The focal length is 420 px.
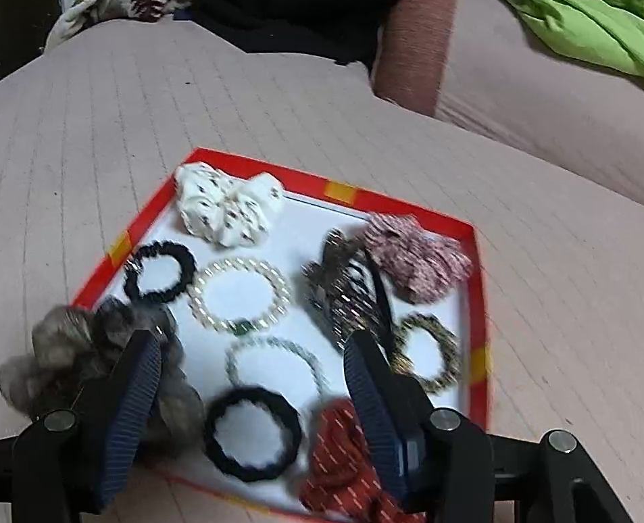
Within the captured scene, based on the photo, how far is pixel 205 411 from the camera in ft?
0.738

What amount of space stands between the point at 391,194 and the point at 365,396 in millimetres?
340

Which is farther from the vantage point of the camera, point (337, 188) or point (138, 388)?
point (337, 188)

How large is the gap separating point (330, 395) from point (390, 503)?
0.272ft

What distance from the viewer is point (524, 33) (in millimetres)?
509

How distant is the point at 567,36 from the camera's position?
18.05 inches

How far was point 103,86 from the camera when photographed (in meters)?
0.461

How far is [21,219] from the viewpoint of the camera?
29.2 cm

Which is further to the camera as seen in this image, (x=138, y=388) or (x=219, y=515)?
(x=219, y=515)

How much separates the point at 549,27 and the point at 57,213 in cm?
65.5

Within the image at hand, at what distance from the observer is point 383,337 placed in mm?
256

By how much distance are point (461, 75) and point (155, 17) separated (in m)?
0.528

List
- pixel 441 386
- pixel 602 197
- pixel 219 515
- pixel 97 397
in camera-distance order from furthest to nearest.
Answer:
pixel 602 197
pixel 441 386
pixel 219 515
pixel 97 397

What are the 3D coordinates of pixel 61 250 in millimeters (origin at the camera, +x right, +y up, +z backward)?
(-203, 6, -281)

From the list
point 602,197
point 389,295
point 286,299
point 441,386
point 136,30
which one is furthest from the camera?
point 136,30

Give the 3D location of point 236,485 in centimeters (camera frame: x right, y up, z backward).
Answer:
(-4.2, -12.3, -20.0)

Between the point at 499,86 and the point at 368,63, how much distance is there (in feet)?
0.737

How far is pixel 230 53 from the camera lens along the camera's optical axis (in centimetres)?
55.5

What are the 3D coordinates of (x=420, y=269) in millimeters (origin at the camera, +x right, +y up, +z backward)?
(73, -6, -302)

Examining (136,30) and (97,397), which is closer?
(97,397)

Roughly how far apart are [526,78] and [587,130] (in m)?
0.134

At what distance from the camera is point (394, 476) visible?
71 millimetres

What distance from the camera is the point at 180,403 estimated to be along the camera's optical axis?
0.637 feet
